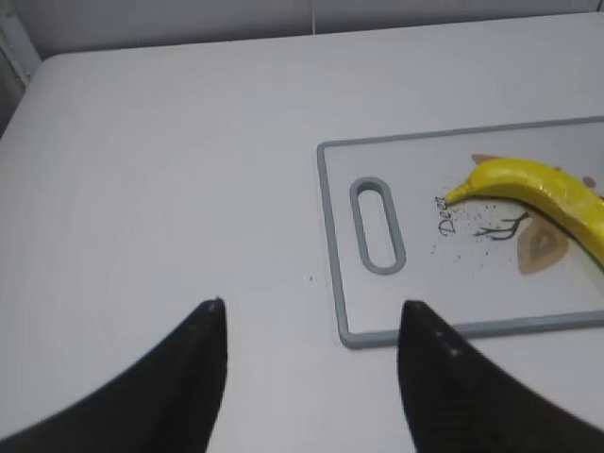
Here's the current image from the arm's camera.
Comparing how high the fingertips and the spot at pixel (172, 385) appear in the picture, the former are higher.
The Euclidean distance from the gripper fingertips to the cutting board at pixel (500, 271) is 32.3 centimeters.
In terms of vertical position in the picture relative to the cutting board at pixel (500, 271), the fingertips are further down.
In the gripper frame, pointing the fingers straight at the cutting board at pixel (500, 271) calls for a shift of 16.3 centimeters to the right and 11.4 centimeters down.
